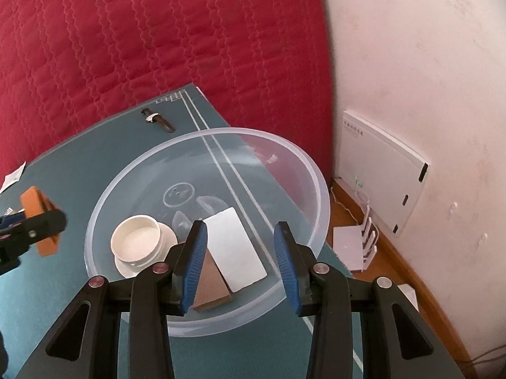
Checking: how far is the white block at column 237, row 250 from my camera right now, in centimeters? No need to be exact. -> Roughly 15 centimeters.
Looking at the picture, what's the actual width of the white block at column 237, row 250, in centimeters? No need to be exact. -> Roughly 3 centimeters.
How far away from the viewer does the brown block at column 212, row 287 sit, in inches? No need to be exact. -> Roughly 5 inches.
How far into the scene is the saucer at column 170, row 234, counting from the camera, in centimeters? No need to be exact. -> Roughly 18 centimeters.
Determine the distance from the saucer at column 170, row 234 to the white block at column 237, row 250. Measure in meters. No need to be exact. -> Roughly 0.06 meters.
